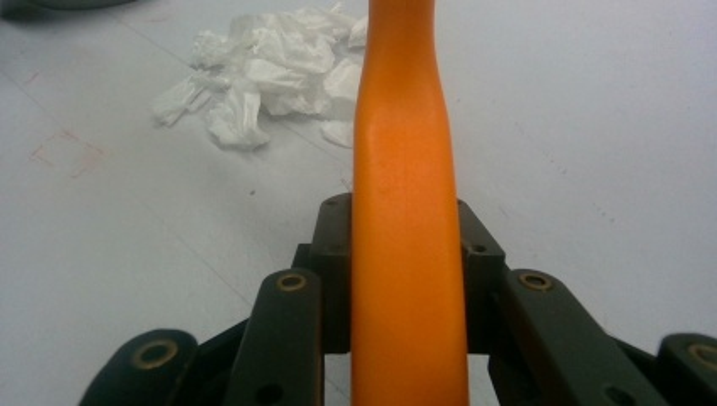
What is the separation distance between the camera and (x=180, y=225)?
202 mm

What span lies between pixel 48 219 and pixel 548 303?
0.26 metres

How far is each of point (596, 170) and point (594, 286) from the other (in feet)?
0.23

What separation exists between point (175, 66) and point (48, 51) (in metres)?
0.11

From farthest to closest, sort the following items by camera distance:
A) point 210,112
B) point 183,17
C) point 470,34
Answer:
point 183,17
point 470,34
point 210,112

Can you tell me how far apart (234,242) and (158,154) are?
0.281 feet

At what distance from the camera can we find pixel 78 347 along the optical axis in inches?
6.76

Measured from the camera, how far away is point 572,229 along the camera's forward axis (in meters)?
0.19

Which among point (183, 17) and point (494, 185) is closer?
point (494, 185)

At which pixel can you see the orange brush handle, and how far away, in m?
(406, 193), 0.080 m

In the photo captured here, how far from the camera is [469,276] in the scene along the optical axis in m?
0.08

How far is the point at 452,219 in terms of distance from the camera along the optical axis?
0.08 metres

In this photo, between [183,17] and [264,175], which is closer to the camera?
[264,175]

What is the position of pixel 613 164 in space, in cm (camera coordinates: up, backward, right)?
(2.1, -20.7, 14.4)

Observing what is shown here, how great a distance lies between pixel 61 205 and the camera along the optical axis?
0.700 ft

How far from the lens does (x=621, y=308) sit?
0.545 ft

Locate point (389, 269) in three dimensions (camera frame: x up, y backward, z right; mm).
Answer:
(-14, -75, 6)

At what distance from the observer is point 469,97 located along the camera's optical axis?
0.787ft
